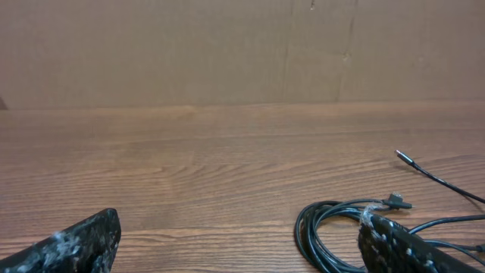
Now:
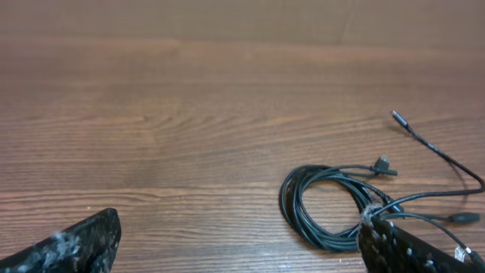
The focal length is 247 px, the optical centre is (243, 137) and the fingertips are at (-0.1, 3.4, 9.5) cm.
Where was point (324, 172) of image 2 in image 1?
[336, 206]
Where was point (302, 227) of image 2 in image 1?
[320, 259]
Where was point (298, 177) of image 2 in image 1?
[310, 212]
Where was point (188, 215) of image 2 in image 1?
[203, 254]
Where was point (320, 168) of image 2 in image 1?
[331, 204]
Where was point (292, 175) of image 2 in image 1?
[305, 212]
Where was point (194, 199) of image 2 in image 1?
[209, 239]
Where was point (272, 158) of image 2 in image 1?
[284, 199]
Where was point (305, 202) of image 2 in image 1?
[321, 237]
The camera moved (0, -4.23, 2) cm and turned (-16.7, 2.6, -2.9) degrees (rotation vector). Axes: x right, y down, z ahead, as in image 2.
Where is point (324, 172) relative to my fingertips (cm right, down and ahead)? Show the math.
Same point in image 1: (336, 206)
Lens distortion: small
With the camera's turn undone = (336, 206) rotated by (16.7, -2.6, 2.9) degrees = (318, 136)
Parallax in y = 136 - 172 = -36 px
Pixels from centre = 136 - 137 = -1 px
Depth = (focal length · move down - pixels from centre · move ahead) / parallax = (247 · (-4.23) - (-1) · 2) / (-36) = (-1044.81 - (-2)) / (-36) = -1042.81 / (-36) = 29.0 cm
Right of the camera ≈ 9.6 cm
Down from the camera ≈ 4.2 cm
Offset = (right, down, depth) - fingertips = (9.6, 4.2, 29.0) - (-0.1, 3.4, 9.5) = (9.7, 0.8, 19.5) cm
Between the fingers? no
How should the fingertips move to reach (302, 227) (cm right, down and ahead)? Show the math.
Same point in image 1: (320, 259)
Lens distortion: small
With the camera's turn undone = (320, 259) rotated by (16.7, -2.6, 2.9) degrees = (297, 181)
Parallax in y = 181 - 227 = -46 px
Pixels from centre = 181 - 137 = 44 px
Depth = (focal length · move down - pixels from centre · move ahead) / parallax = (247 · (-4.23) - 44 · 2) / (-46) = (-1044.81 - 88) / (-46) = -1132.81 / (-46) = 24.6 cm
Right of the camera = (x - centre x) · depth / focal length = (302 - 243) · 24.6 / 247 = 5.9 cm
Down from the camera = (y - centre y) · depth / focal length = (227 - 137) · 24.6 / 247 = 9.0 cm
Offset = (right, down, depth) - fingertips = (5.9, 9.0, 24.6) - (-0.1, 3.4, 9.5) = (6.0, 5.6, 15.1) cm
Between the fingers? no
